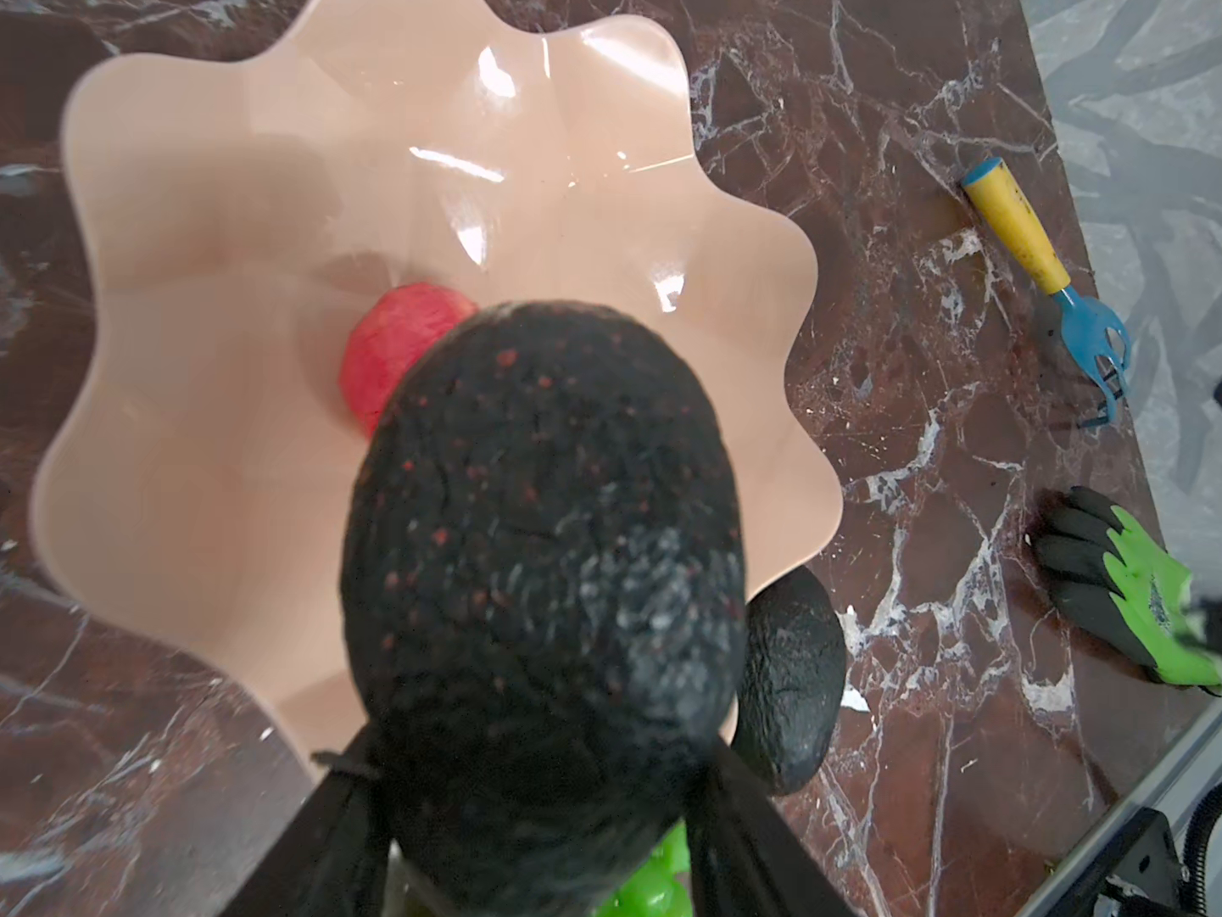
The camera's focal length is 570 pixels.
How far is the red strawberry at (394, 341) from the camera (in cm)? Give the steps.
Real span ≈ 4.6 cm
Endpoints: (345, 400), (442, 287)
Span in pixels = √((442 - 345)² + (400 - 287)²) = 149 px
Depth = focal length × real span / span in pixels = 570 × 4.6 / 149 = 17.6 cm
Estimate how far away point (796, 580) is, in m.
0.230
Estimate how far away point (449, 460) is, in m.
0.067
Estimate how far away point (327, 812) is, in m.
0.073
